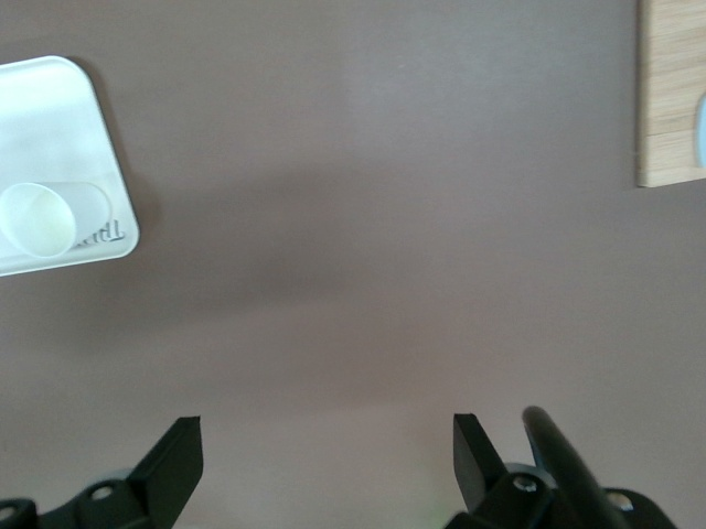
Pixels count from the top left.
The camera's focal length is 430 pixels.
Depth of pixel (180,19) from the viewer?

431 mm

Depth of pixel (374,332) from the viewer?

532 mm

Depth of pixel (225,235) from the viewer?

500 mm

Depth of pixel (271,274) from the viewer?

513 mm

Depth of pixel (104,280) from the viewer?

523 mm

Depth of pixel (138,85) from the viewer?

452 mm

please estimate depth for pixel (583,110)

445 mm

